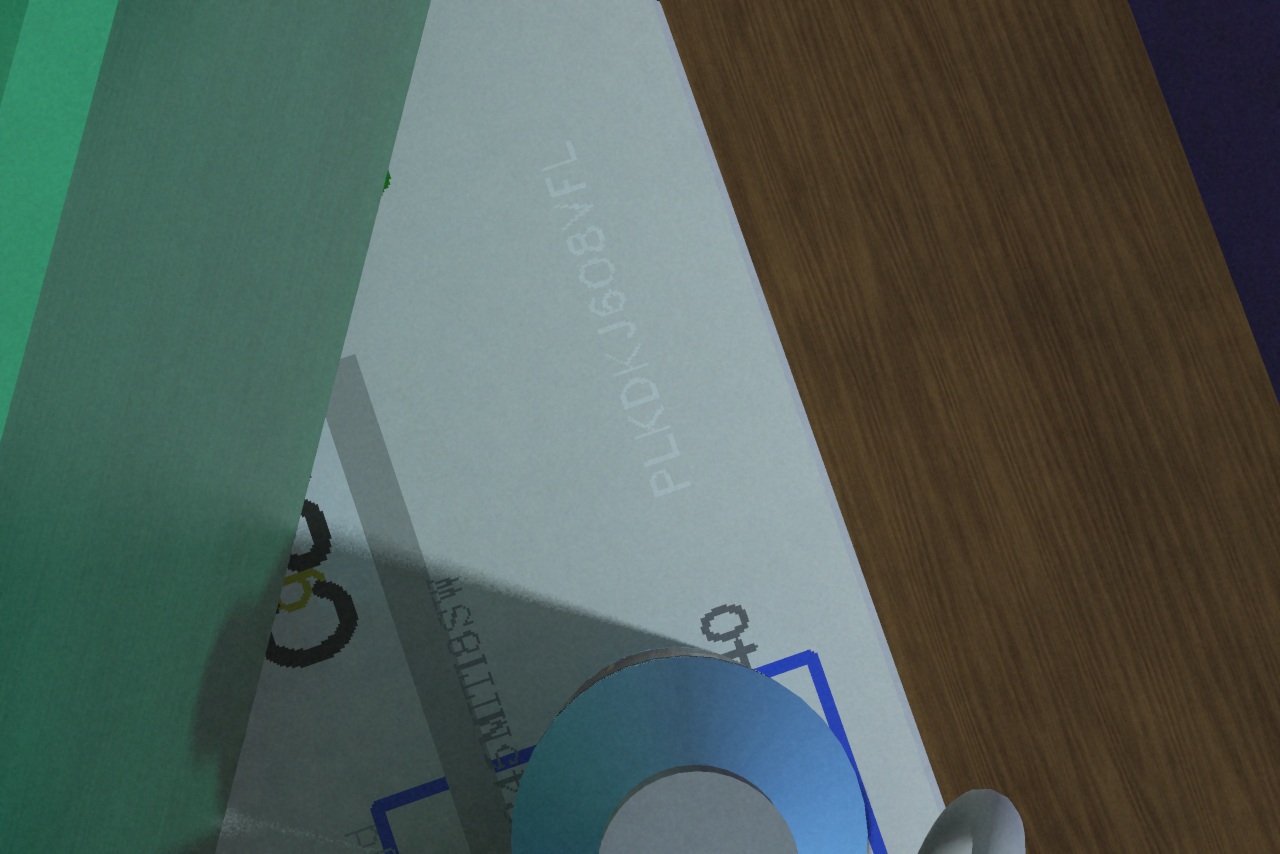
Please verify whether the lens is less than 60 centimeters from the point at x=329, y=780.
A) Yes B) No
Answer: A) Yes
Can you tell how far the point at x=289, y=495 is from the camera?
A) 44.5 centimeters B) 24.3 centimeters
Answer: A) 44.5 centimeters
Give the depth of the point at x=508, y=521 relative to the camera.
A) 46.5 centimeters B) 74.2 centimeters
Answer: A) 46.5 centimeters
So how far away from us is the point at x=966, y=133 in this picture?
A) 115.7 centimeters B) 179.3 centimeters
Answer: A) 115.7 centimeters
What distance is the point at x=400, y=122 from the camera at?
A) 25.9 centimeters B) 14.1 centimeters C) 47.3 centimeters
Answer: C) 47.3 centimeters
Range to the point at x=720, y=703?
A) 52.3 centimeters B) 33.7 centimeters
Answer: B) 33.7 centimeters
